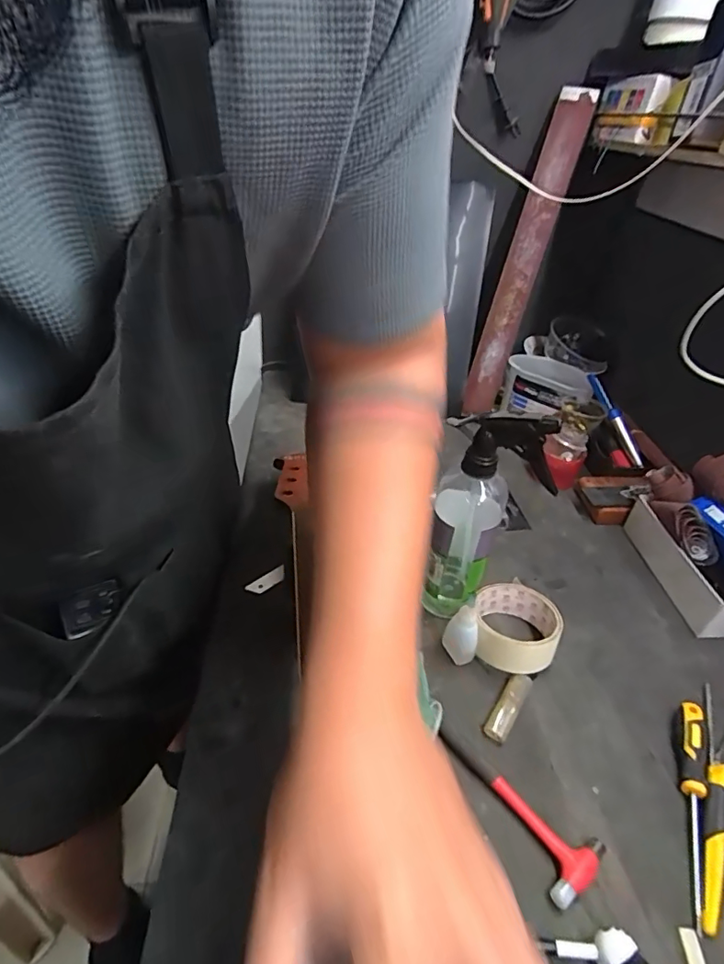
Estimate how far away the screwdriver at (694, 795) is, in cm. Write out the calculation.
Opposite edges: (696, 702), (696, 930)
Actual size parallel to the image plane ≈ 18.0 cm
Size in pixels = 930 − 702 = 228 px
Focal length ≈ 510 px
Depth = focal length × actual size / size in pixels = 510 × 18.0 / 228 = 40.3 cm
